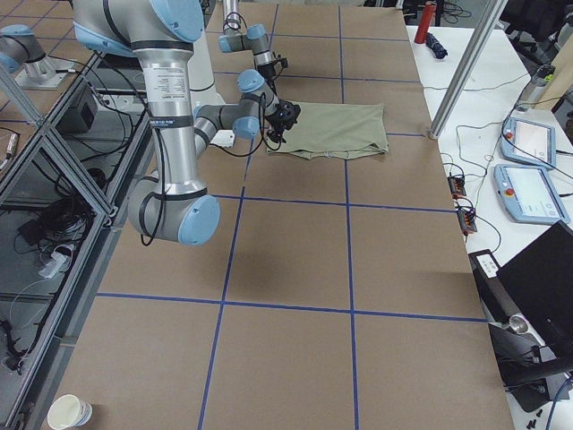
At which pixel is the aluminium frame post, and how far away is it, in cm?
(492, 13), 101.2 cm
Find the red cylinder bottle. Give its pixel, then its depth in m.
(427, 13), 1.954 m
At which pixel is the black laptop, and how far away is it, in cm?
(538, 279), 87.5 cm
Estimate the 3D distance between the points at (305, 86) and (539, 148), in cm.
112.2
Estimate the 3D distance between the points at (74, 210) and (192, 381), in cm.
160.4
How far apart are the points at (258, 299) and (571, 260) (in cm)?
81.0
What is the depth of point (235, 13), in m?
1.511
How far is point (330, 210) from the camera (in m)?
1.219
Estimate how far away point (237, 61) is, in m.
1.775
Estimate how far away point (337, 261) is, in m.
1.099
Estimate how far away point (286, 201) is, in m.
1.241
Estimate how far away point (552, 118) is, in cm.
167.6
